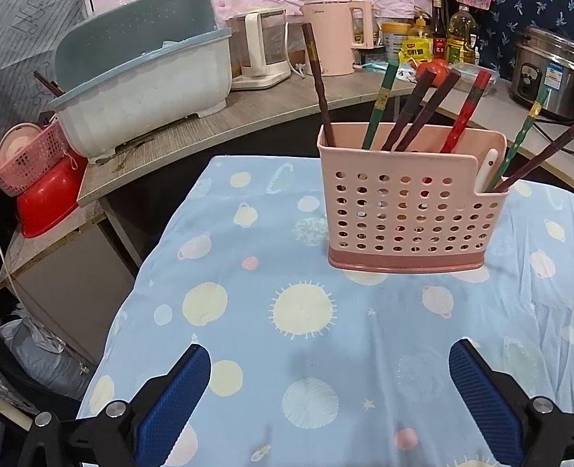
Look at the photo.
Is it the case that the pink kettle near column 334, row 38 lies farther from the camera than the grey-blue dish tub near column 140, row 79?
Yes.

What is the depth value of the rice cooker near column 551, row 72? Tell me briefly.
Looks like 48.3 centimeters.

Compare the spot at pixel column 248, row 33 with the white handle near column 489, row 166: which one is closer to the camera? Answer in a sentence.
Pretty sure it's the white handle near column 489, row 166.

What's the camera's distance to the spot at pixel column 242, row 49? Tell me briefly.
70.7 centimeters, roughly.

